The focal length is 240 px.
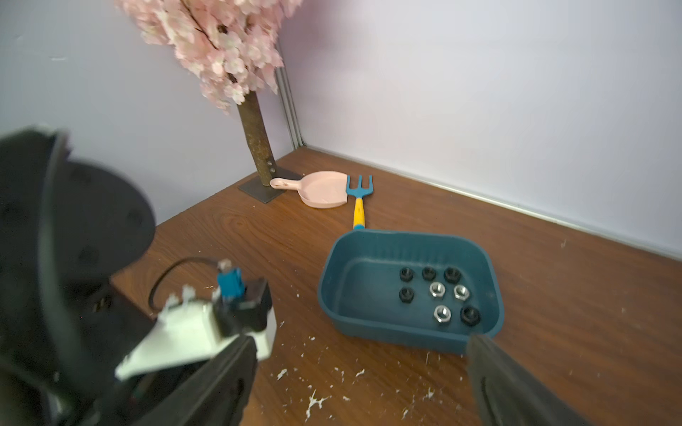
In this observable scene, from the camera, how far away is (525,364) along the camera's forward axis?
1.007 feet

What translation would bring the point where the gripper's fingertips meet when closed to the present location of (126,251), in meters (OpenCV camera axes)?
(-0.124, -0.033, 0.030)

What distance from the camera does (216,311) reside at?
0.542 feet

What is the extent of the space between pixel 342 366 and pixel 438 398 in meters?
0.126

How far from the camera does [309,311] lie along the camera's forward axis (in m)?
0.404

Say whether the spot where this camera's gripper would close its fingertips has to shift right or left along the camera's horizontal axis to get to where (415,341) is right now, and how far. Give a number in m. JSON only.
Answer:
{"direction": "right", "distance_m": 0.075}

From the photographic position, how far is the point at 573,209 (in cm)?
48.3

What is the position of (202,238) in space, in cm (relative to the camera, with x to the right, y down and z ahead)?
(-37.4, 5.4, 59.1)

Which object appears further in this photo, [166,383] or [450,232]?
[450,232]

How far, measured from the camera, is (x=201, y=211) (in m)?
0.687

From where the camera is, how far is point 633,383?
10.96 inches

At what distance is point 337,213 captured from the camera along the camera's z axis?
603 mm

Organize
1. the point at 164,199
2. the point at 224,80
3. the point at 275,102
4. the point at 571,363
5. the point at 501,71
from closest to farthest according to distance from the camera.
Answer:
the point at 571,363 → the point at 501,71 → the point at 224,80 → the point at 164,199 → the point at 275,102

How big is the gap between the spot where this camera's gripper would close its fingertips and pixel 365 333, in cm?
25.3

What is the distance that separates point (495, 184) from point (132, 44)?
85.5 centimetres

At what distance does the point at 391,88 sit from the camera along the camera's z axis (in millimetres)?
603

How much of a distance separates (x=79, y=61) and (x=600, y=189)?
3.357 ft

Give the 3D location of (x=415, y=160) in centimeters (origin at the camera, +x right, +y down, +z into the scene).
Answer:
(17.3, -13.9, 65.8)

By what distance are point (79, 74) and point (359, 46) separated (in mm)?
588

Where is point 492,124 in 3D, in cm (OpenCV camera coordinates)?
(29.3, -17.7, 50.0)

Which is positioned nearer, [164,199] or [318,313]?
[318,313]

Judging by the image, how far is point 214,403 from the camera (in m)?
0.069

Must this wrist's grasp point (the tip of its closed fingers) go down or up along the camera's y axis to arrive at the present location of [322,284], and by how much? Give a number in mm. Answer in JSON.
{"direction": "down", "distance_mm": 48}

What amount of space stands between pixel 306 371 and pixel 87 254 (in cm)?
29.5

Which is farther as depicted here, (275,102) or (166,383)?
(275,102)

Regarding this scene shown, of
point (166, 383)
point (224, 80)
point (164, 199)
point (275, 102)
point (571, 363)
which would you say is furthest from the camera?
point (275, 102)

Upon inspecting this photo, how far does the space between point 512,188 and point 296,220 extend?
0.507 m
